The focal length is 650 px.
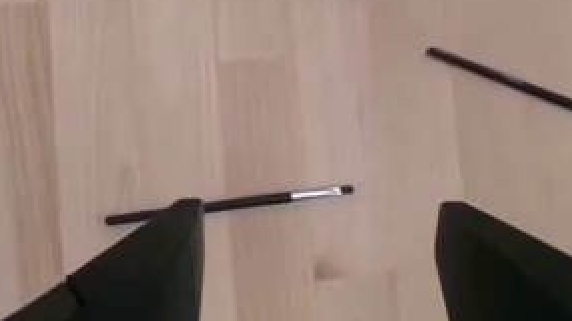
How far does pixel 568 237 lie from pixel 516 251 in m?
0.35

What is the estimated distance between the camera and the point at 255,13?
38.3 centimetres

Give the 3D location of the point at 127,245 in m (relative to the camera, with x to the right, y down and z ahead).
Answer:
(-0.021, 0.011, 0.085)

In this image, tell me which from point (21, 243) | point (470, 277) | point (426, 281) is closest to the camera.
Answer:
point (470, 277)

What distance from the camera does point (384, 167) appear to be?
1.282 ft

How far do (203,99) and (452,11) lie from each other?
0.533 feet

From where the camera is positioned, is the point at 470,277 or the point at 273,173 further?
the point at 273,173

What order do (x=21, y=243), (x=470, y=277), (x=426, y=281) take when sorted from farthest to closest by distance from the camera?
(x=426, y=281)
(x=21, y=243)
(x=470, y=277)

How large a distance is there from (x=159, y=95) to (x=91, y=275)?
0.31 metres

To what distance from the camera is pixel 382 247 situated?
1.277 ft

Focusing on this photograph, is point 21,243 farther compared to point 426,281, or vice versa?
point 426,281

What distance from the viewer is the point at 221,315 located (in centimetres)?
37.6

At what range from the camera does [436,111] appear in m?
0.40

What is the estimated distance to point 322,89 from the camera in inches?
15.24

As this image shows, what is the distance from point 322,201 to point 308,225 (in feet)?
0.05

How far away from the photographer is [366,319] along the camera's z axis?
387 mm

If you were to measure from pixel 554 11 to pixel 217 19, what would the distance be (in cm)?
21.2

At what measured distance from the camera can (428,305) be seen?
0.39 m

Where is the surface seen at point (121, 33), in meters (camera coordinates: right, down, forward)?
(-0.096, -0.074, 0.372)

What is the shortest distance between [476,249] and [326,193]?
29.4 cm

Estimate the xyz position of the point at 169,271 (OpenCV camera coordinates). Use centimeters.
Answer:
(-1.4, 1.4, 8.0)

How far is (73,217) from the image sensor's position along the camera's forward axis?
1.201 feet
